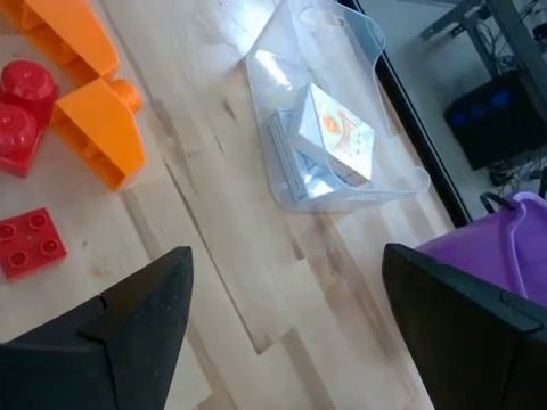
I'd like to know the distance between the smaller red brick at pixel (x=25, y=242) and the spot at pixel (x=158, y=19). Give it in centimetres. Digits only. 23.0
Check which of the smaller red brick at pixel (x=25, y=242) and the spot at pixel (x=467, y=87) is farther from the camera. spot at pixel (x=467, y=87)
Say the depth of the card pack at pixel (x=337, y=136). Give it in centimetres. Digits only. 35.8
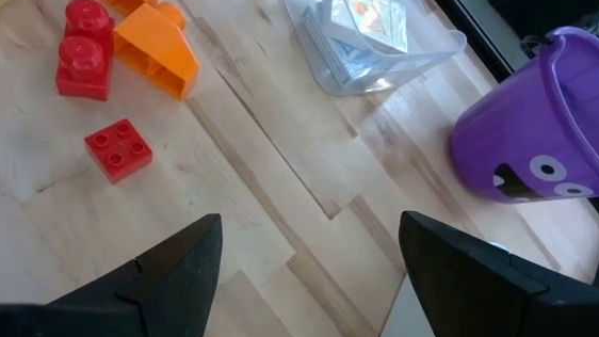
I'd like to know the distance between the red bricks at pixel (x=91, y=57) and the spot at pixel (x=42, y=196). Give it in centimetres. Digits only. 9.7
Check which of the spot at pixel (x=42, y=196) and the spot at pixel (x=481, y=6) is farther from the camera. spot at pixel (x=481, y=6)
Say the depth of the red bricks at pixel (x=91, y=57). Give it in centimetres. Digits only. 22.4
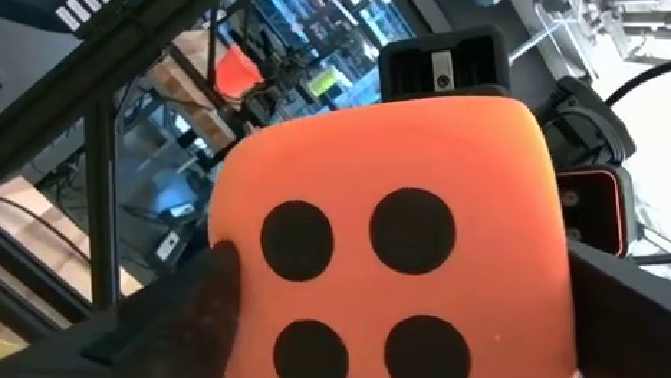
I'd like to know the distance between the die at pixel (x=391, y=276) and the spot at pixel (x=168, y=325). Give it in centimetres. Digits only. 4.1
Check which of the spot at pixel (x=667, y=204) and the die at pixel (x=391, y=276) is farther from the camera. spot at pixel (x=667, y=204)
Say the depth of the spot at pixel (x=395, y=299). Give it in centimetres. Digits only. 9.2
